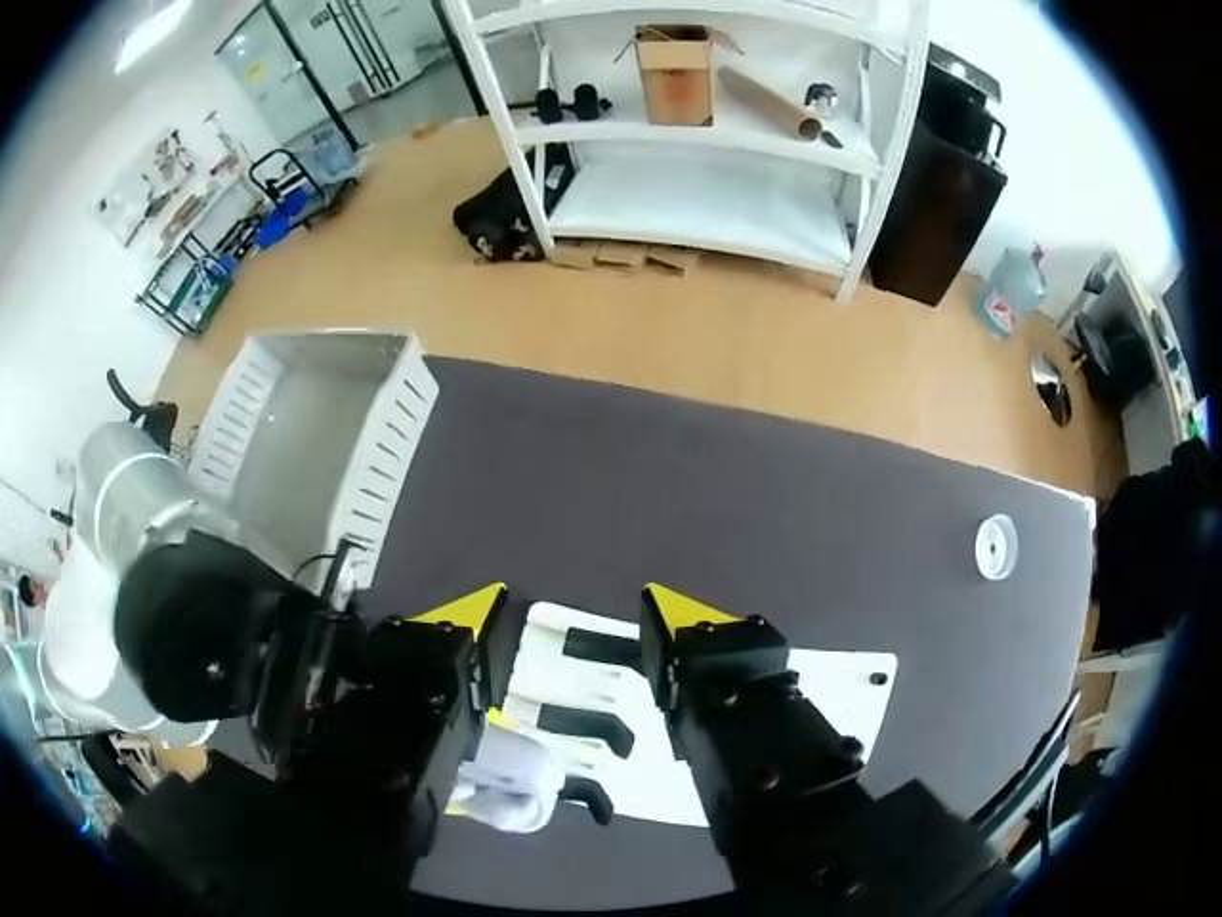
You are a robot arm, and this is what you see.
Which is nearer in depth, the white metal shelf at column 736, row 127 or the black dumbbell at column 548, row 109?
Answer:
white metal shelf
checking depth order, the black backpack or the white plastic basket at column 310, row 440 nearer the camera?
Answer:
white plastic basket
